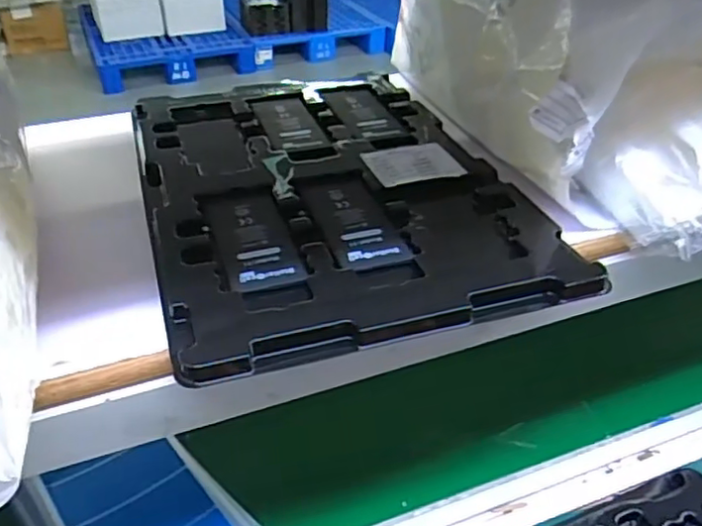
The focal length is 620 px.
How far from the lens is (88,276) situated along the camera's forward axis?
14.53 inches

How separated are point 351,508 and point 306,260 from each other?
1.710ft

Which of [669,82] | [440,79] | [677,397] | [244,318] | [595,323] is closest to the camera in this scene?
[244,318]

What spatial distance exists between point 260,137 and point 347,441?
444 millimetres

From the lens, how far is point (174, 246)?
0.352 metres

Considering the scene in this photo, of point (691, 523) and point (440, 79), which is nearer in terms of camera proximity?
point (691, 523)

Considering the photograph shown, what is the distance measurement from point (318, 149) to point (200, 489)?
0.869 feet

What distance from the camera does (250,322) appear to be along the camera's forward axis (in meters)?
0.303

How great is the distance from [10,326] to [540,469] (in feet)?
1.405

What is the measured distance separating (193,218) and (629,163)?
0.263 meters

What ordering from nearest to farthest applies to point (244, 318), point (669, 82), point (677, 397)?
point (244, 318) → point (669, 82) → point (677, 397)

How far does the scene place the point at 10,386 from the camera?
8.96 inches

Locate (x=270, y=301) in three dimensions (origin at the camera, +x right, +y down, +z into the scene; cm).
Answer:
(-4.1, 2.0, 31.7)

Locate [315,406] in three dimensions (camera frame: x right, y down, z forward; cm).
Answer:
(-4.5, 18.0, 77.1)

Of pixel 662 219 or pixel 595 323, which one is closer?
pixel 662 219

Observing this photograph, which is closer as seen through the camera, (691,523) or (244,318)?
(244,318)

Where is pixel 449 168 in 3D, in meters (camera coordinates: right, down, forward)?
(0.066, -0.064, 0.426)

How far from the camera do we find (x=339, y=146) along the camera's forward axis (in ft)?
1.493

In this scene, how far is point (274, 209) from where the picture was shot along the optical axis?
1.277 feet

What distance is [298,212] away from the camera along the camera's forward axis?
0.387 m

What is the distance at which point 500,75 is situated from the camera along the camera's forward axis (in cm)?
41.0

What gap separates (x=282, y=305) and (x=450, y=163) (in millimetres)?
180

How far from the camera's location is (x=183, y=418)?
320 millimetres
